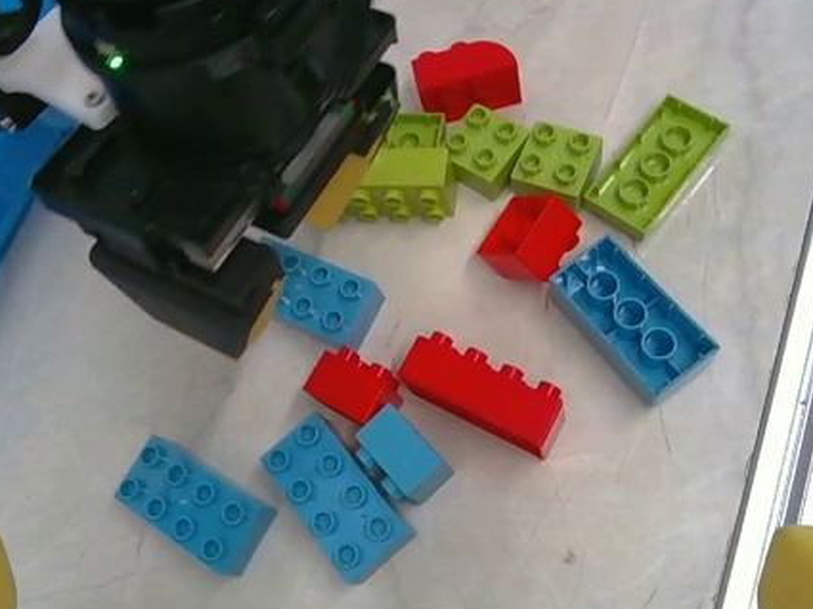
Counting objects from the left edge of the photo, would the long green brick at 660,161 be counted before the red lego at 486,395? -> no
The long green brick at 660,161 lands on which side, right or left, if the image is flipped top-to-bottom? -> right
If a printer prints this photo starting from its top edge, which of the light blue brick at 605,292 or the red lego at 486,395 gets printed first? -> the light blue brick
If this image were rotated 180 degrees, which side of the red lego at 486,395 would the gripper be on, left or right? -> right
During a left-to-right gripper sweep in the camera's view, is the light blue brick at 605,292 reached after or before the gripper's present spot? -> after
